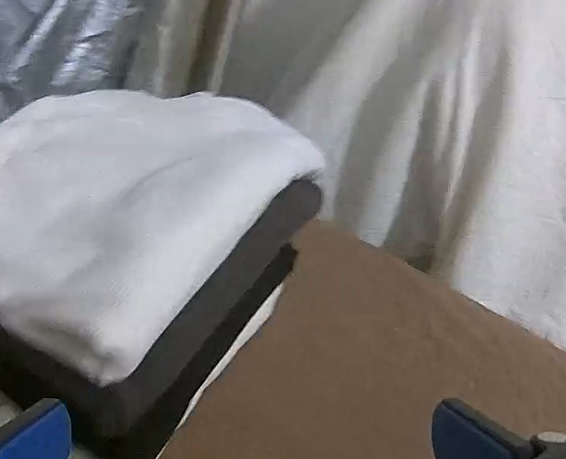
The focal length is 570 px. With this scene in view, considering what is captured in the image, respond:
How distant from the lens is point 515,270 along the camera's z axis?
91.9 cm

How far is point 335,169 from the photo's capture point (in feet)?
3.57

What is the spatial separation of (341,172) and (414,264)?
0.736ft

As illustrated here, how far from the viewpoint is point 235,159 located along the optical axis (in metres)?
0.46

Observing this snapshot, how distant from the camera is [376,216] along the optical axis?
1.05 meters

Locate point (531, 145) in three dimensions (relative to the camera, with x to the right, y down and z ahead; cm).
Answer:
(42.5, -15.4, 90.0)

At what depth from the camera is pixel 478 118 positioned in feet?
3.10

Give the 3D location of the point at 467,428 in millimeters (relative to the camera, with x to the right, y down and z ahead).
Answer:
(43, 45, 120)

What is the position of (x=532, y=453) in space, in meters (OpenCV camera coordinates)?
(0.051, 0.043, 0.098)

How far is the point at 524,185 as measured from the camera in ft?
2.97

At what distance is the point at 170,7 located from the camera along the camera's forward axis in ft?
3.69

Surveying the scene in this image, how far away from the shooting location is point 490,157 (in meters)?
0.92

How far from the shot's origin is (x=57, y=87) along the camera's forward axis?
1.07 meters
